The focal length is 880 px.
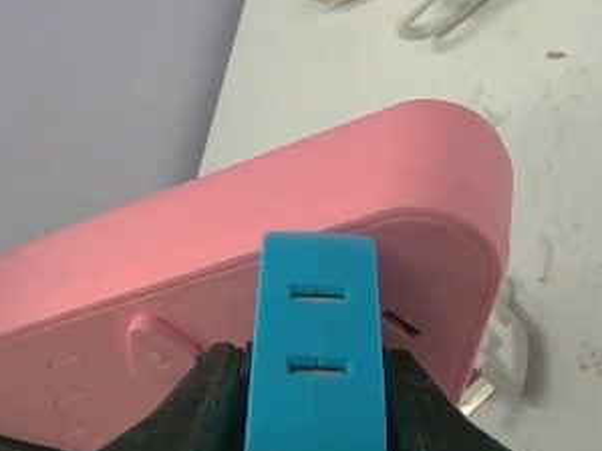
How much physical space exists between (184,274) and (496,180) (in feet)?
0.180

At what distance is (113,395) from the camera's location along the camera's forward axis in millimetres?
174

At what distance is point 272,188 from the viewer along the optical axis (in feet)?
0.497

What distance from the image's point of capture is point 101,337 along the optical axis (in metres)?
0.164

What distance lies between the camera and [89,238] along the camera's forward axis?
0.571ft

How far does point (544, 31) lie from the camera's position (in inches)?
15.63

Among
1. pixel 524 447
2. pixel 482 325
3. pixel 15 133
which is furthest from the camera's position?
pixel 15 133

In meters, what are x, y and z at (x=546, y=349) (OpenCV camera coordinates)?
(0.100, 0.050, 0.350)

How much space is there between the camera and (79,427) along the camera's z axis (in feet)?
0.600

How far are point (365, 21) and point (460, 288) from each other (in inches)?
16.80

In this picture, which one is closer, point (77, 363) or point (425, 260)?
point (425, 260)

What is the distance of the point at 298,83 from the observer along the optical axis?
1.993ft

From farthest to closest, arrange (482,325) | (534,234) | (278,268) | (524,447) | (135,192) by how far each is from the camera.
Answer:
1. (135,192)
2. (534,234)
3. (524,447)
4. (482,325)
5. (278,268)

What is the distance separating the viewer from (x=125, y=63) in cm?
71.9

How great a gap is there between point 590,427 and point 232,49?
49.2 cm

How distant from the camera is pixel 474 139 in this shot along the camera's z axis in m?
0.145

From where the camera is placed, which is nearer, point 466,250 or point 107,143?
point 466,250

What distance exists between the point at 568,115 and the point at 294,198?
0.256m

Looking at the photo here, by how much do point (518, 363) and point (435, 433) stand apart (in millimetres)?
259

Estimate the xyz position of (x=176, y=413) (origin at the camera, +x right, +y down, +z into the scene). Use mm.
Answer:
(-15, 23, 107)

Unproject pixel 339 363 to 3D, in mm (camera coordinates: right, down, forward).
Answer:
(5, 18, 111)
